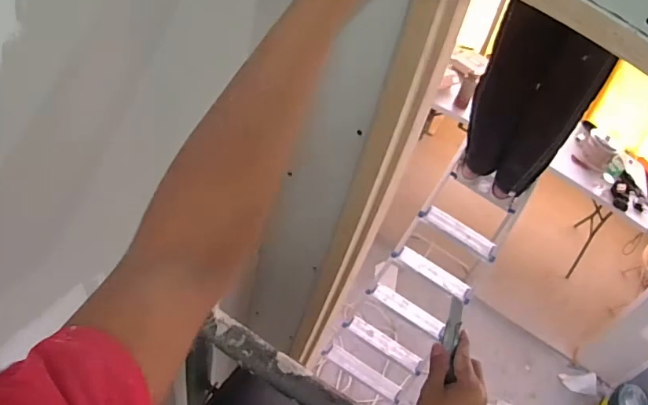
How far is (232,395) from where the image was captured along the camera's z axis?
2.115ft

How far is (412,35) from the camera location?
0.45m

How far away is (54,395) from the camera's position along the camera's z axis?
177mm

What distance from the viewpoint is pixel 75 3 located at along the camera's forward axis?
0.25 meters

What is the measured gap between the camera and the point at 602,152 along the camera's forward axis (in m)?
2.21

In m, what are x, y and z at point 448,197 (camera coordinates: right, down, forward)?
(0.626, -0.025, 2.374)

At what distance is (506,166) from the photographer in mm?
1371

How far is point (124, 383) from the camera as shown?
213 mm

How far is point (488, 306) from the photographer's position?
2.36 m

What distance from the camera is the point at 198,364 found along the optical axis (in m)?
0.66
